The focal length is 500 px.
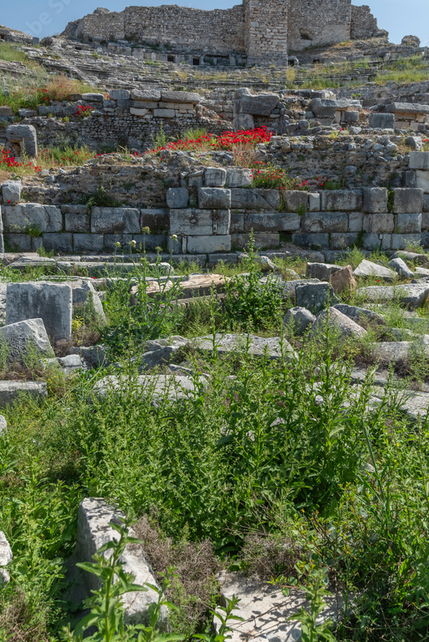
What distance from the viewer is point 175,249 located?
9.86 metres

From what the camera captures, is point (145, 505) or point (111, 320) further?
point (111, 320)

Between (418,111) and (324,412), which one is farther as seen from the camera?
(418,111)

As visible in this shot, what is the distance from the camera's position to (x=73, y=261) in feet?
29.4

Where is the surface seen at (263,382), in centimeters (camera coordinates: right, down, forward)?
(31, 39, 314)

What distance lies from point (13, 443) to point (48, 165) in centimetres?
1030

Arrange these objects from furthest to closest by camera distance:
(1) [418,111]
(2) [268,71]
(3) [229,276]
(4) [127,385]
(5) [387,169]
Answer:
(2) [268,71] > (1) [418,111] > (5) [387,169] > (3) [229,276] > (4) [127,385]

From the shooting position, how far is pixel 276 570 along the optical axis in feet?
8.30

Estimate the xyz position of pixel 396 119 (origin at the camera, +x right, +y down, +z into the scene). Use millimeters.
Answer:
(5308, -5885, 14323)

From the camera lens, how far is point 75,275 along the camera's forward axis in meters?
8.33

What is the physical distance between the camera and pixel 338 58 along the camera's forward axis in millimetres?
29228

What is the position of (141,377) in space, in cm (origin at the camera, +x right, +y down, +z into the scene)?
(-66, 51, 450)

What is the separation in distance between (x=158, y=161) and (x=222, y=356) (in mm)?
7177

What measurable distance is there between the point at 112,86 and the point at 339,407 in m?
19.6

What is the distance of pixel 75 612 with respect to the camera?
2.55 metres

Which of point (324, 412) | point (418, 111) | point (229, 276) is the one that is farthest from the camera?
point (418, 111)

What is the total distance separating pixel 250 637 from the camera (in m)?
2.13

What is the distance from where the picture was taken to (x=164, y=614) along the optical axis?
2159 millimetres

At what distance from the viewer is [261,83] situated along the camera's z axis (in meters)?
21.6

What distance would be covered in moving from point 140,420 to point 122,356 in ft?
6.04

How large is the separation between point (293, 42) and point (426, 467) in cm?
3513

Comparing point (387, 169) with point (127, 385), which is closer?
point (127, 385)

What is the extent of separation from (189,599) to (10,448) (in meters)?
1.80
